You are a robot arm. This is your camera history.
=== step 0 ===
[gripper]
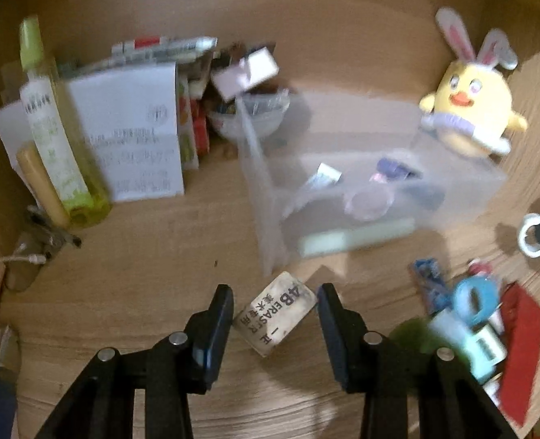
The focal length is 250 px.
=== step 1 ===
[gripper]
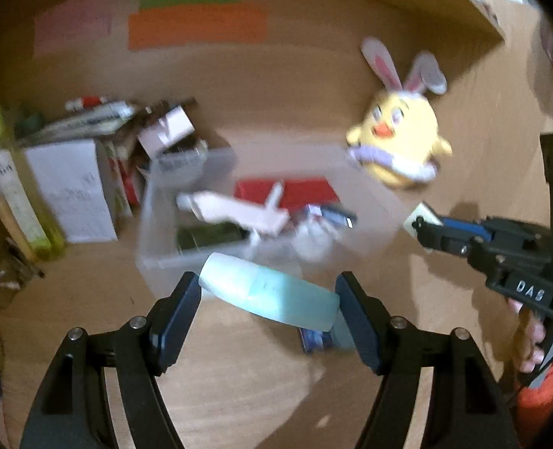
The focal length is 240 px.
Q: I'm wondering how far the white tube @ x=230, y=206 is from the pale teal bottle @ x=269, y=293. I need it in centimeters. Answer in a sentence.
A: Between the pale teal bottle @ x=269, y=293 and the white tube @ x=230, y=206, the distance is 16.7 cm.
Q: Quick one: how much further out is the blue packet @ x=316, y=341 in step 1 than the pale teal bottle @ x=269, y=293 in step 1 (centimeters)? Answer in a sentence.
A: The front-to-back separation from the pale teal bottle @ x=269, y=293 in step 1 back to the blue packet @ x=316, y=341 in step 1 is 7.9 cm.
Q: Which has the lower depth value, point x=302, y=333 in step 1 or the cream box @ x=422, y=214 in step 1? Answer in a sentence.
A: Looking at point x=302, y=333 in step 1 and the cream box @ x=422, y=214 in step 1, what sits nearer the lens is the cream box @ x=422, y=214 in step 1.
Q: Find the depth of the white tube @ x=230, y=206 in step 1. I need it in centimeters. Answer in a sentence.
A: As far as I can tell, the white tube @ x=230, y=206 in step 1 is 25.9 cm from the camera.
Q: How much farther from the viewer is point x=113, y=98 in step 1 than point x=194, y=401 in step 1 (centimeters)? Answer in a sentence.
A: The depth of point x=113, y=98 in step 1 exceeds that of point x=194, y=401 in step 1 by 11.7 cm.
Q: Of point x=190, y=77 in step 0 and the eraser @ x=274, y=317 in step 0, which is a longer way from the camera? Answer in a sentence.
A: Between point x=190, y=77 in step 0 and the eraser @ x=274, y=317 in step 0, the greater distance from the camera belongs to point x=190, y=77 in step 0.
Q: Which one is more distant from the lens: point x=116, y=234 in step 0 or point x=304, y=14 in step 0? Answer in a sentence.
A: Looking at point x=116, y=234 in step 0 and point x=304, y=14 in step 0, the one further back is point x=304, y=14 in step 0.
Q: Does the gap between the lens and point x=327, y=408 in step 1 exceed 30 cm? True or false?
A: false
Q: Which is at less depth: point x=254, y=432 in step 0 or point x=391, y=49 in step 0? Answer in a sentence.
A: Depth-wise, of point x=254, y=432 in step 0 and point x=391, y=49 in step 0, the nearer is point x=254, y=432 in step 0.
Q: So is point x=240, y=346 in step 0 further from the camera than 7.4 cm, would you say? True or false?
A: true
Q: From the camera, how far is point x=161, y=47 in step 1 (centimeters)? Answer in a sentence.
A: Along the camera's viewing axis, point x=161, y=47 in step 1 is 23.7 cm out.
